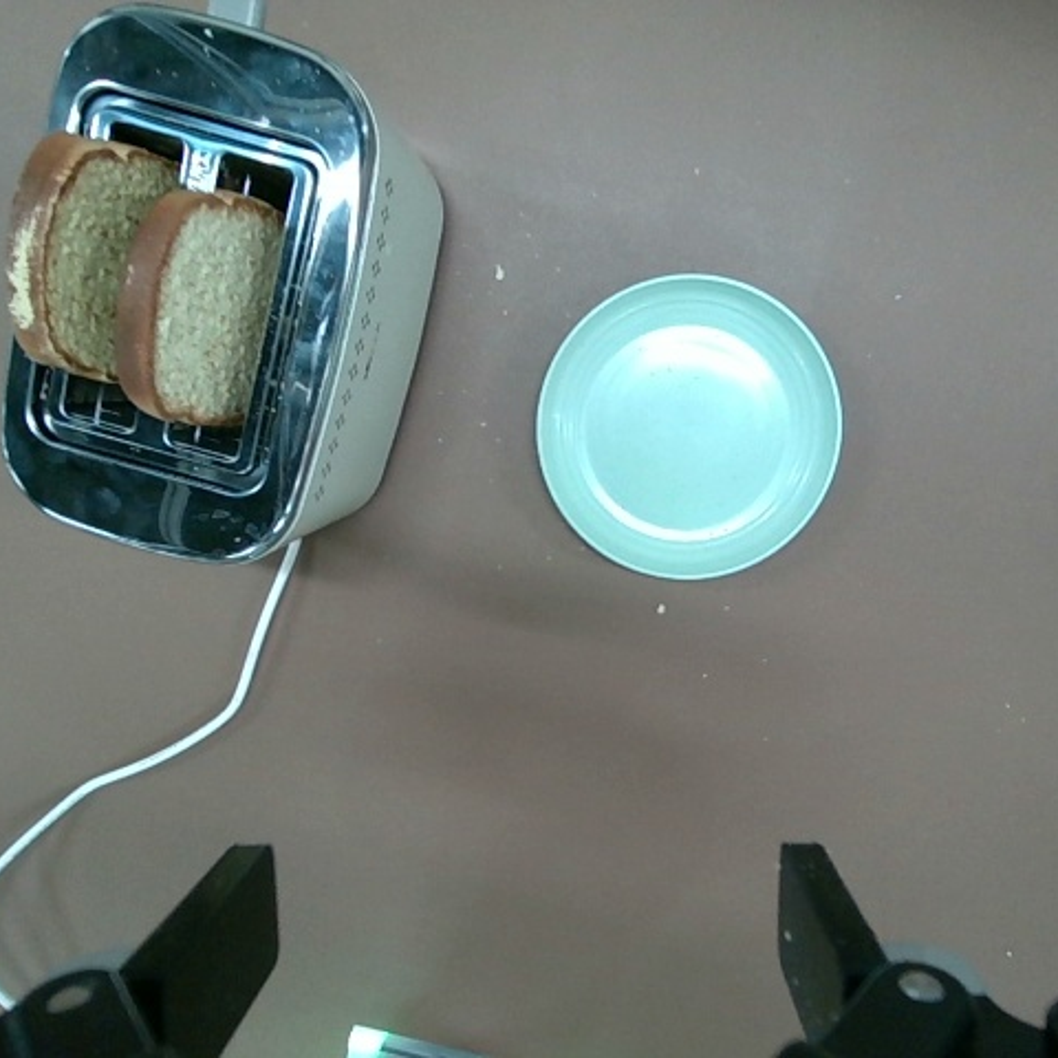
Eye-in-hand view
Which vertical edge of the picture, right or left, is furthest from the toaster?
Right
The green plate at pixel (688, 406) would end up on which side, right or left, if the picture were turned through 180°?
Left
